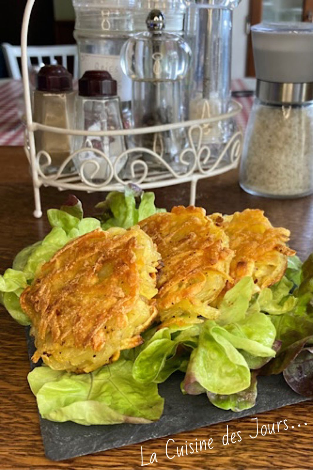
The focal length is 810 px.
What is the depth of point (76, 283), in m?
0.478
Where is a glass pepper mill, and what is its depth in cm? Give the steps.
Position in the image: (157, 87)
Opposite edges: (150, 11), (163, 169)
Size in pixels = sqrt((163 - 150)**2 + (169 - 11)**2) = 159 px
Physical size ~ 13.7 cm
Depth = focal length * physical size / size in pixels = 810 * 13.7 / 159 = 69.8 cm
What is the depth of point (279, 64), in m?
0.692
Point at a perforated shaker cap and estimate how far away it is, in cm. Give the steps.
Position in the image: (97, 84)
Opposite edges: (78, 83), (117, 85)
Size in pixels = sqrt((117 - 78)**2 + (85 - 83)**2) = 39 px
Physical size ~ 3.1 cm
Depth = focal length * physical size / size in pixels = 810 * 3.1 / 39 = 64.4 cm
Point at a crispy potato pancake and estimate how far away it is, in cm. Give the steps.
Position in the image: (93, 299)
Opposite edges: (44, 361), (144, 233)
Size in pixels = sqrt((144 - 44)**2 + (361 - 233)**2) = 162 px
Physical size ~ 9.4 cm
Depth = focal length * physical size / size in pixels = 810 * 9.4 / 162 = 47.0 cm
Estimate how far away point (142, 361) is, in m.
0.456
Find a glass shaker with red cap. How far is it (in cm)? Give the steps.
Position in the image: (98, 119)
Opposite edges: (98, 70), (98, 182)
Size in pixels = 182 - 70 = 112 px
Physical size ~ 9.5 cm
Depth = focal length * physical size / size in pixels = 810 * 9.5 / 112 = 68.7 cm
